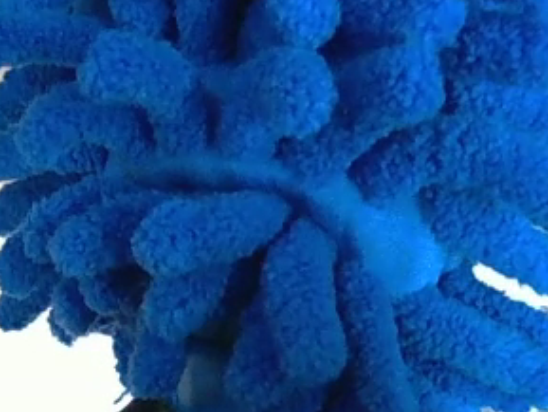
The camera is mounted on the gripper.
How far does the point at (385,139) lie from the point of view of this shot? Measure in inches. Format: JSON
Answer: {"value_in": 3.5}
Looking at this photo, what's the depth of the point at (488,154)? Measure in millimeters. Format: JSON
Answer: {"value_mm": 87}
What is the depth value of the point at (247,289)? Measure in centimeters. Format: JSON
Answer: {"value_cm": 9.1}
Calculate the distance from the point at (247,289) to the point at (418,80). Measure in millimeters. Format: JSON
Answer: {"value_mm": 31}
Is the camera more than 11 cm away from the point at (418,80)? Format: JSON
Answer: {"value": false}
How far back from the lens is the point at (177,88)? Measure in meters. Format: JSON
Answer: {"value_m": 0.086}
